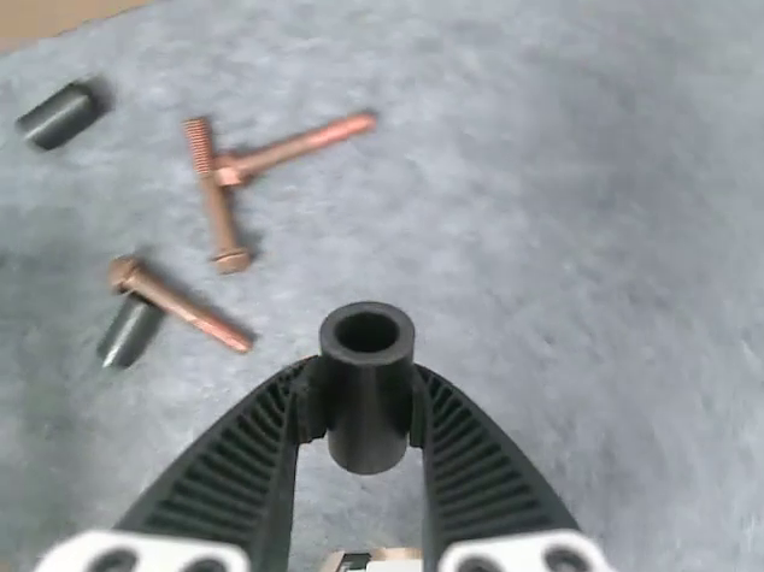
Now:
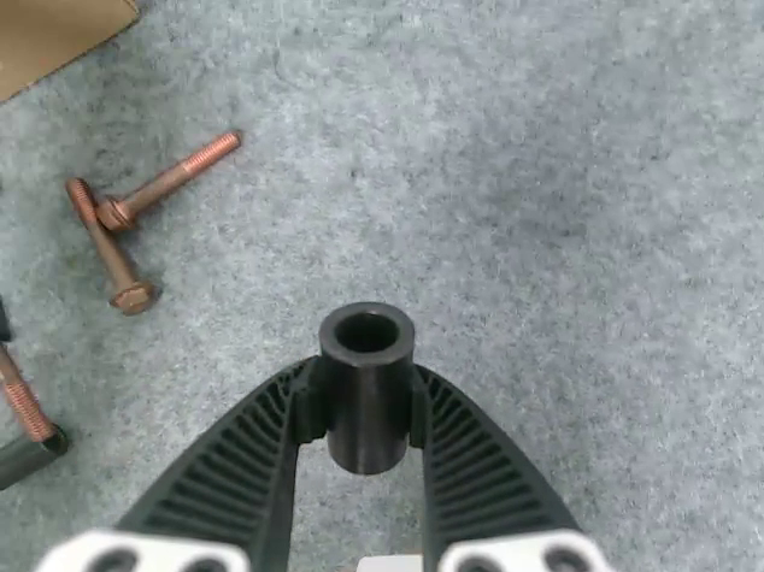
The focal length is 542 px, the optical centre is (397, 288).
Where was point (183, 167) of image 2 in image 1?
[311, 138]
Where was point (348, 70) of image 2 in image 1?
[500, 78]
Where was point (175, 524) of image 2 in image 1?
on the gripper
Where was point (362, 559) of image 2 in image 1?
[387, 549]
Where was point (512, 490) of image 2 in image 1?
on the gripper
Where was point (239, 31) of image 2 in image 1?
[397, 2]
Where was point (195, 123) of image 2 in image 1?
[328, 91]
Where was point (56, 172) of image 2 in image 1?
[173, 103]
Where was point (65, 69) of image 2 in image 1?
out of view
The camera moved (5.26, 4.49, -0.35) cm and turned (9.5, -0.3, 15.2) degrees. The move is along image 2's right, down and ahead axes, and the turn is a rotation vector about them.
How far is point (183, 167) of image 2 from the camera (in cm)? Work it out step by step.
In image 1: (311, 138)
Lens distortion: small
Without the rotation = (311, 138) rotated by (-9.5, 0.3, -15.2) degrees = (293, 257)
Shift in x = 293 - 183 = 110 px
Pixels from centre = 293 - 397 = -104 px
Depth = (focal length × move right - pixels from centre × move ahead) / shift = (542 × 5.26 - (-104) × (-0.35)) / 110 = (2850.92 - 36.4) / 110 = 2814.52 / 110 = 25.6 cm
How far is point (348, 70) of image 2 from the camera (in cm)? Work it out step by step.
In image 1: (500, 78)
Lens distortion: small
Without the rotation = (500, 78) rotated by (-9.5, 0.3, -15.2) degrees = (453, 156)
Shift in x = 453 - 348 = 105 px
Pixels from centre = 453 - 397 = 56 px
Depth = (focal length × move right - pixels from centre × move ahead) / shift = (542 × 5.26 - 56 × (-0.35)) / 105 = (2850.92 - (-19.6)) / 105 = 2870.52 / 105 = 27.3 cm
